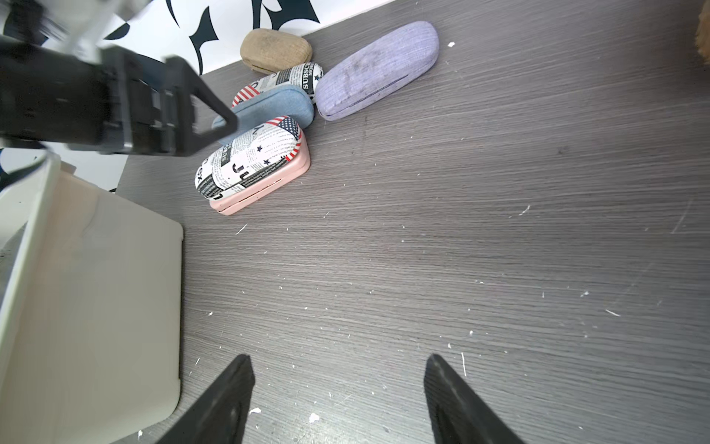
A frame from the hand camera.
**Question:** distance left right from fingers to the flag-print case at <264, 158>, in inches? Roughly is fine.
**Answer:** 4 to the left

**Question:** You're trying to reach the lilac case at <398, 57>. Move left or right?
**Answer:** right

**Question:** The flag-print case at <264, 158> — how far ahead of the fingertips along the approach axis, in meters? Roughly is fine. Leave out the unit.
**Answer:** 0.24

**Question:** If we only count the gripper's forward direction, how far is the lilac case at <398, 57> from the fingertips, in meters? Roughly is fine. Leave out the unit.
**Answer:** 0.27

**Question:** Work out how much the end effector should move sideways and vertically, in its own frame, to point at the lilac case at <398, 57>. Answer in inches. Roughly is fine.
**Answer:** 2 to the right; 5 up

